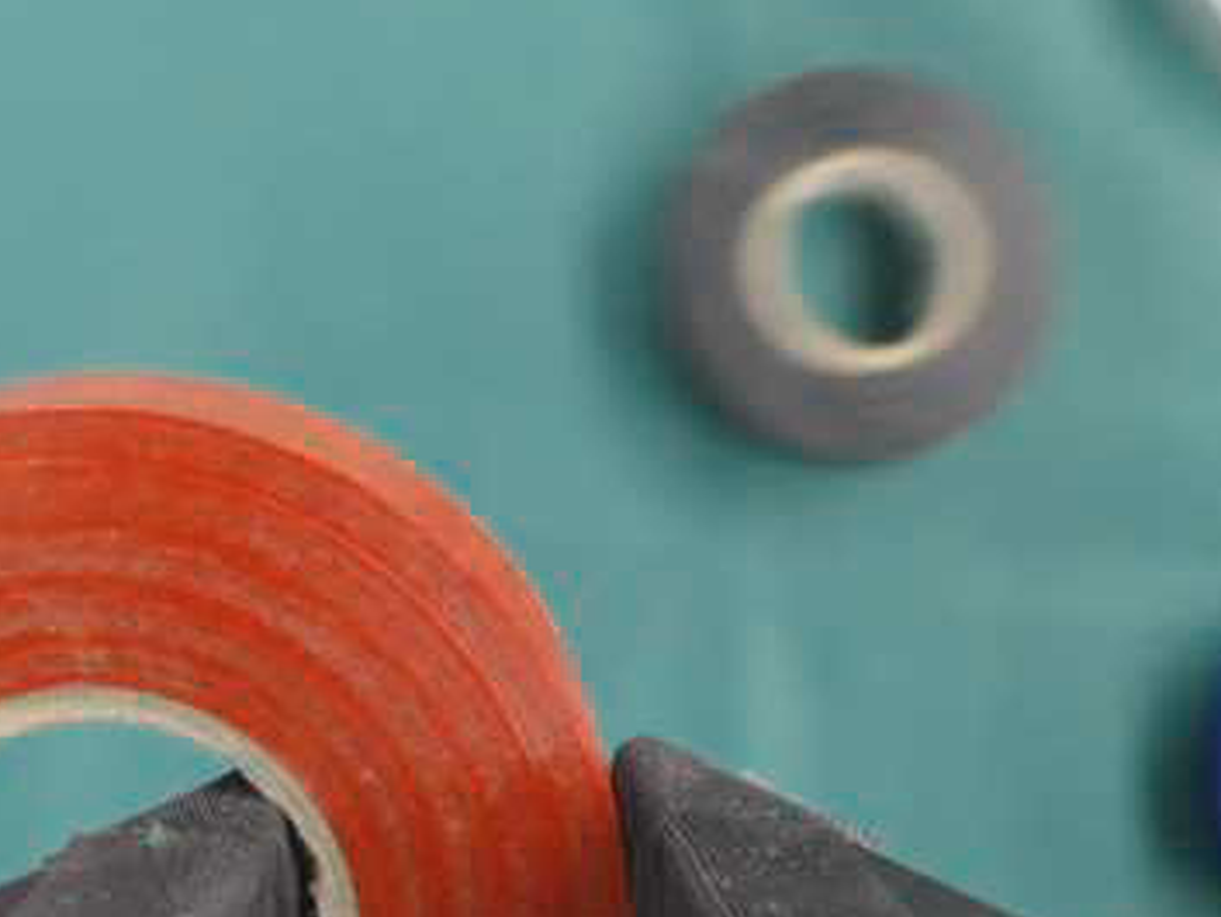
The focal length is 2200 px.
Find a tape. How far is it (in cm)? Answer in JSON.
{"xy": [897, 147], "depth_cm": 37.4}
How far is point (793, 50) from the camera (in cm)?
39.2
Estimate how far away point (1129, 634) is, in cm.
39.5
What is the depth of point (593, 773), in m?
0.15
